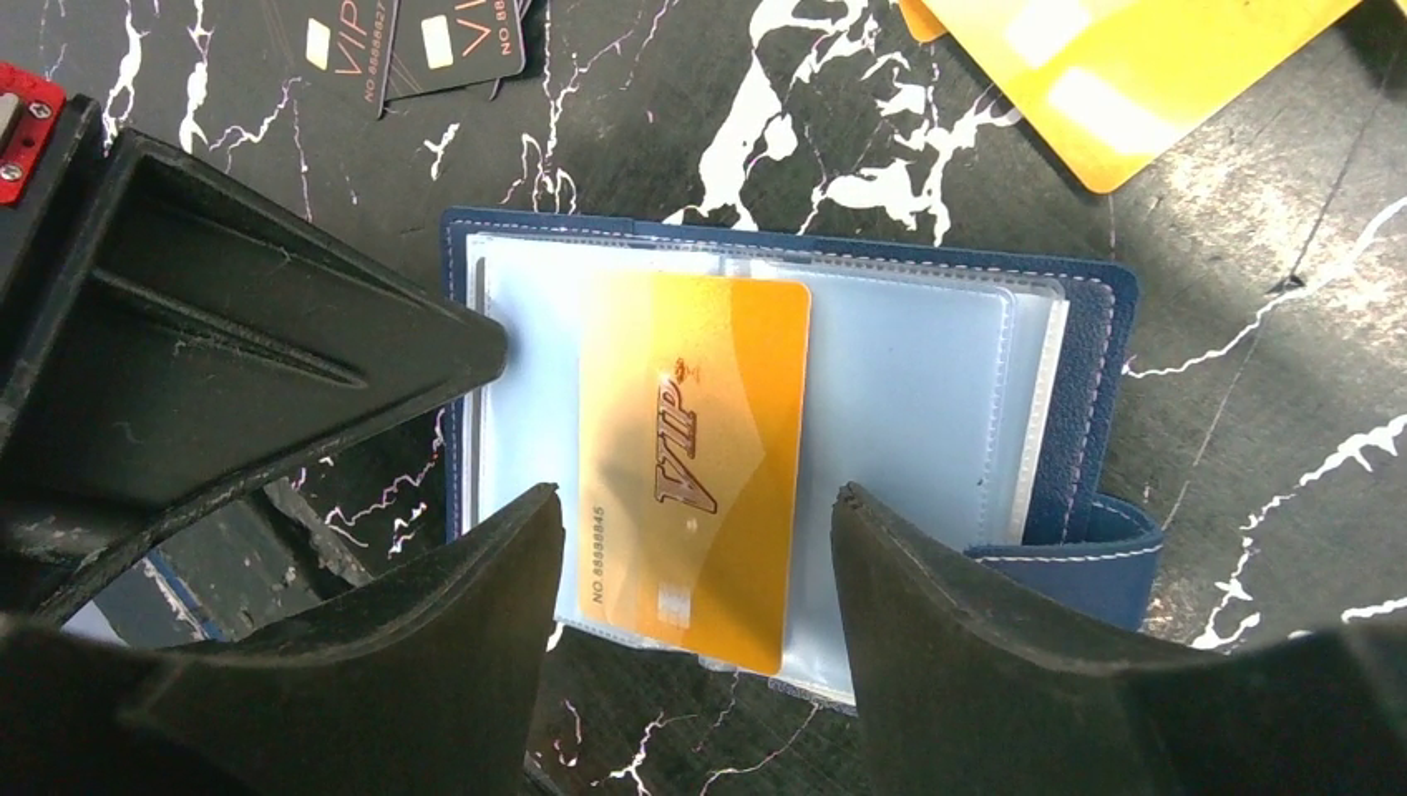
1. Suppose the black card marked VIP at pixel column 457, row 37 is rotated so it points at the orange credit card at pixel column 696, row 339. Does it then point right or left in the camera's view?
right
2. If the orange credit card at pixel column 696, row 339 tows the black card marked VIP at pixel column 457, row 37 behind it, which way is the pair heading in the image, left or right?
right
